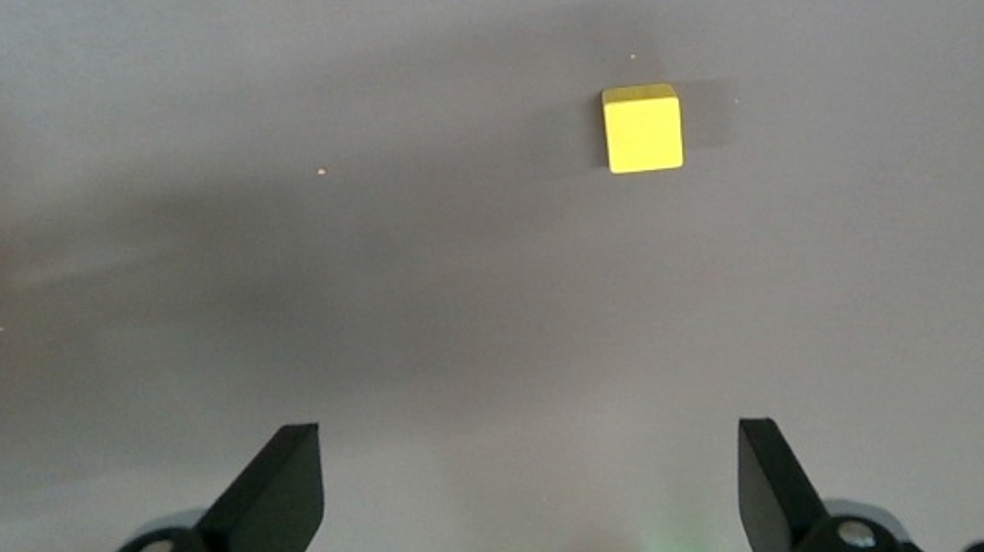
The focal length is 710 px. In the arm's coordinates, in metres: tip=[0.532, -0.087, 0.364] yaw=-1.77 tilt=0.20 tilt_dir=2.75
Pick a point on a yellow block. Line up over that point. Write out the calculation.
Yellow block: pixel (644, 128)
Where the gripper would land: (575, 103)
Error right in the image ≈ 0.047 m
Error up in the image ≈ -0.008 m
Image right, in the arm's axes = (cos(yaw), sin(yaw)) = (cos(-1.77), sin(-1.77)) = (-0.198, -0.980)
Image up, in the arm's axes = (-sin(yaw), cos(yaw)) = (0.980, -0.198)
Move = error right × image right + error up × image up = 0.047 × (-0.198, -0.980) + (-0.008) × (0.980, -0.198) = (-0.017, -0.044) m
Goal = tip + move = (0.532, -0.087) + (-0.017, -0.044) = (0.515, -0.131) m
Distance to move = √((-0.017)² + (-0.044)²) = 0.047 m
Lined up before the move (within 0.02 m)? 0.047 ≥ 0.02, so no
